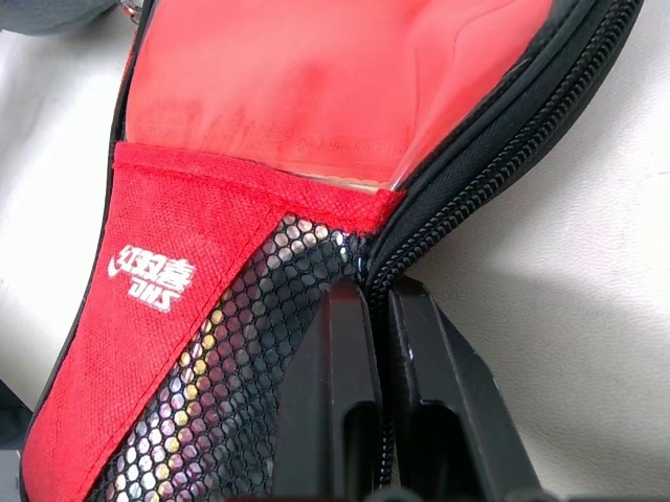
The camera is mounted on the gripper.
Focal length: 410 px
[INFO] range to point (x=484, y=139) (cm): 7.7
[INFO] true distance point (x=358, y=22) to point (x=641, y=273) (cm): 9.0
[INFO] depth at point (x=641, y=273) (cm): 8.7
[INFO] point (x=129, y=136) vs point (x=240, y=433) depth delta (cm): 5.4
